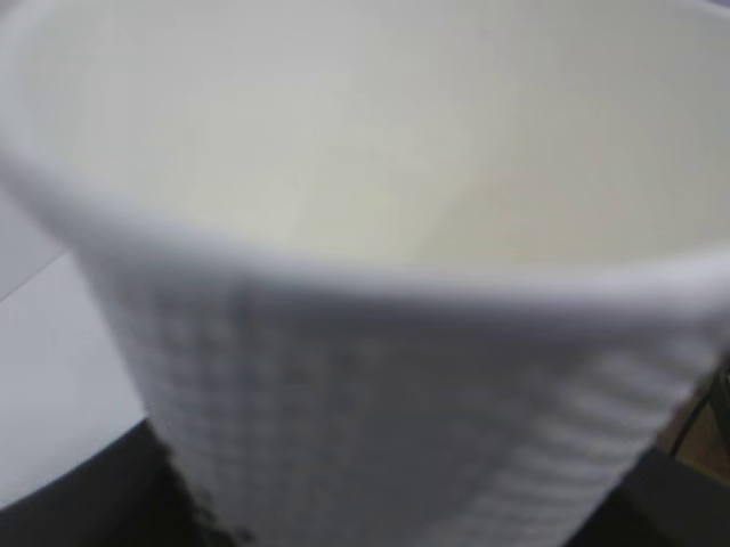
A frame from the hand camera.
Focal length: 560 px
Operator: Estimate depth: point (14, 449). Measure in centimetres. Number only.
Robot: 43.2
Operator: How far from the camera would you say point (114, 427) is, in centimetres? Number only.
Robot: 44.5
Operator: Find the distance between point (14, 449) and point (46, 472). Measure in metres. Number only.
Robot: 0.040
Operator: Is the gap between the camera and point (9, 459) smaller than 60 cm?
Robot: yes
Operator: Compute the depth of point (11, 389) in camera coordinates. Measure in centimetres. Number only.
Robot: 48.4
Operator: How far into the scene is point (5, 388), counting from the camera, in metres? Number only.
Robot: 0.486
